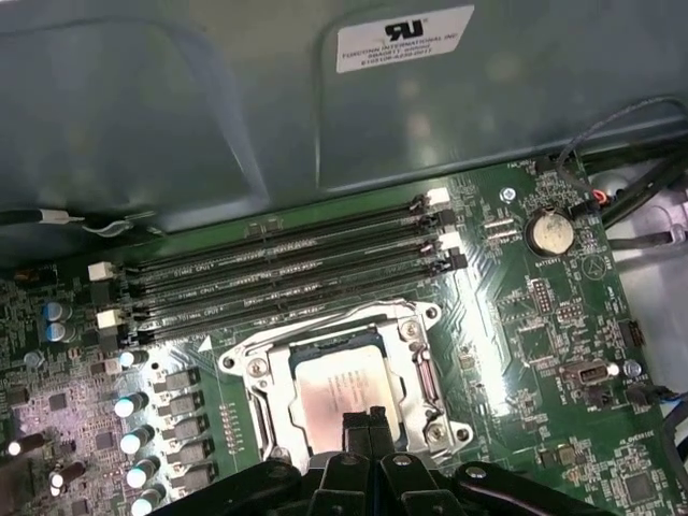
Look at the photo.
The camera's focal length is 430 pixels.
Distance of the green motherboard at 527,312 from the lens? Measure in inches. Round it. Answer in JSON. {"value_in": 8}
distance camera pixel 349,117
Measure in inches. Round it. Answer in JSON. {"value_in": 5}
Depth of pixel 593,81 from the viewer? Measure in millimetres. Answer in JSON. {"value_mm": 145}
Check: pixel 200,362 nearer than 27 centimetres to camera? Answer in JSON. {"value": true}
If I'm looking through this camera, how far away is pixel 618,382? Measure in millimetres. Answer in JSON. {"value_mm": 200}
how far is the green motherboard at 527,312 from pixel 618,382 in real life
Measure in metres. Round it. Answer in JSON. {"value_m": 0.05}
